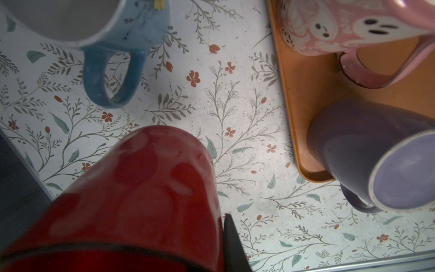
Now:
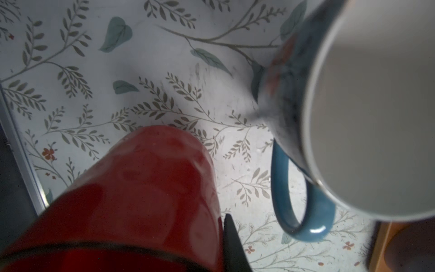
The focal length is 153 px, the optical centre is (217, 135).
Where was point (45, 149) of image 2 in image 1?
[9, 122]
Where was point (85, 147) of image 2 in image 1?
[32, 113]
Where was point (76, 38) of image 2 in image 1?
out of view
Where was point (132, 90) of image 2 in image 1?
[41, 56]
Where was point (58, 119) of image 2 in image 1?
[6, 96]
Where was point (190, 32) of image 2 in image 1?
out of view
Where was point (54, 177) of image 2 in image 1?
[23, 143]
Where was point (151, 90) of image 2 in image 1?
[53, 51]
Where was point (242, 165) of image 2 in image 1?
[145, 94]
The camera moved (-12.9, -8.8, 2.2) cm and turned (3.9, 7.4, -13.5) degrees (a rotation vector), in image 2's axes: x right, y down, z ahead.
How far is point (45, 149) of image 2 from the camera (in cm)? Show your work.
In image 1: (9, 122)
Lens distortion: small
Corrected for the turn = (9, 122) rotated by (-3.9, -7.4, 13.5) degrees = (-45, 70)
Disparity in x = -45 - 45 = -90 px
Pixels from centre = -45 - 217 = -262 px
Depth = (focal length * move right - pixels from centre * move ahead) / disparity = (153 * (-12.9) - (-262) * 2.2) / (-90) = (-1973.7 - (-576.4)) / (-90) = -1397.3 / (-90) = 15.5 cm
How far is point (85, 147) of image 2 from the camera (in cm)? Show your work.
In image 1: (32, 113)
Lens distortion: small
Corrected for the turn = (32, 113) rotated by (-3.9, -7.4, 13.5) degrees = (-10, 68)
Disparity in x = -10 - 85 = -95 px
Pixels from centre = -10 - 217 = -227 px
Depth = (focal length * move right - pixels from centre * move ahead) / disparity = (153 * (-12.9) - (-227) * 2.2) / (-95) = (-1973.7 - (-499.4)) / (-95) = -1474.3 / (-95) = 15.5 cm
